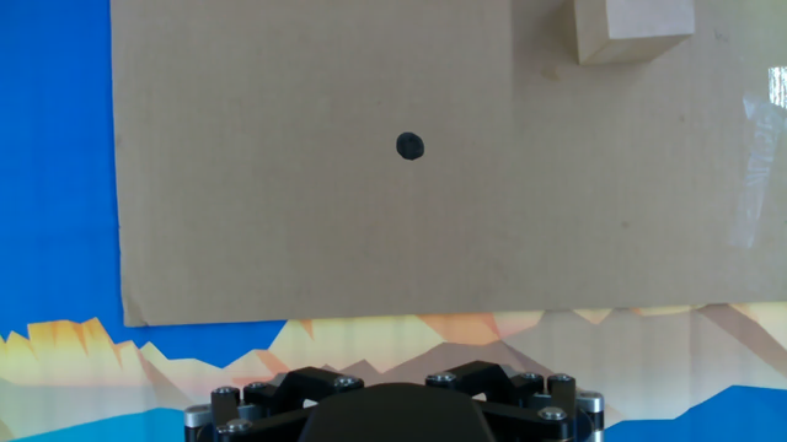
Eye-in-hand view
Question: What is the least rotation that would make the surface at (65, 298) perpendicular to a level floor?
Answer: 90°

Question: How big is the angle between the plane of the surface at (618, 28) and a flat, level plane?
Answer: 2°

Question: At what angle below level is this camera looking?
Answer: 89°

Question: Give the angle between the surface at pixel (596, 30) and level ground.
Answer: 89°

